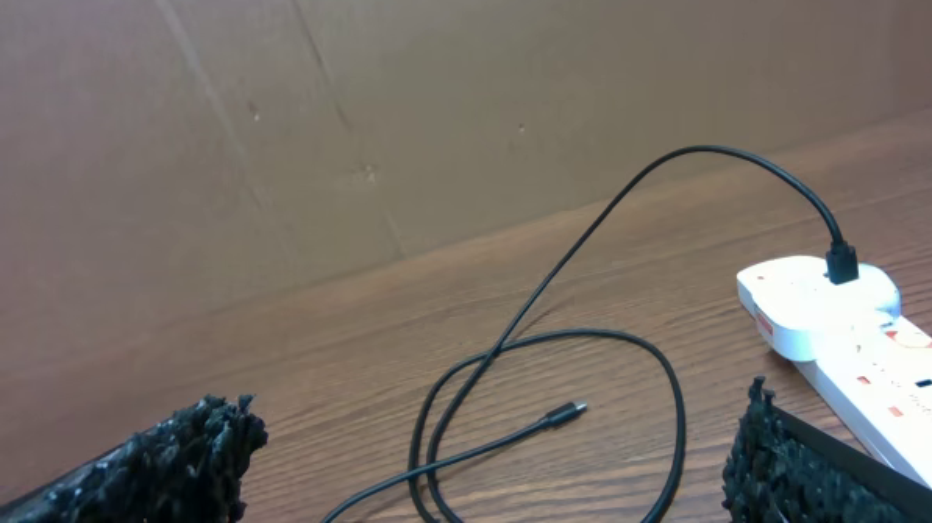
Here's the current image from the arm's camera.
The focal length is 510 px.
In the direction the fingers point, how far is the connector at (840,256) ahead of the jaws, in mm?
177 millimetres
How far the fingers are from the white socket strip, in mm?
258 millimetres
Lateral shift needed to align the end effector with the connector at (840,256), in mm?
Right by 189 millimetres
